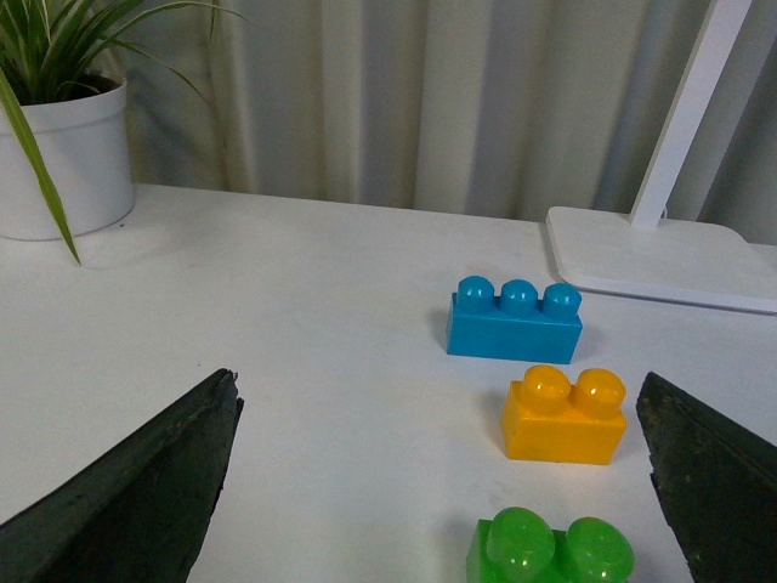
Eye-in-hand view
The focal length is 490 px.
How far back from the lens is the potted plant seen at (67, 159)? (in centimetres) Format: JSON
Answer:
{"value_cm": 45.7}
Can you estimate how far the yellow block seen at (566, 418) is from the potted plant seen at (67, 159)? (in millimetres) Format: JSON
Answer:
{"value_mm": 490}
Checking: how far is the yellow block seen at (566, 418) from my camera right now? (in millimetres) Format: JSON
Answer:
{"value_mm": 285}
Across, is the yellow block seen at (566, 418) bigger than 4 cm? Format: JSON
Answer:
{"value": true}
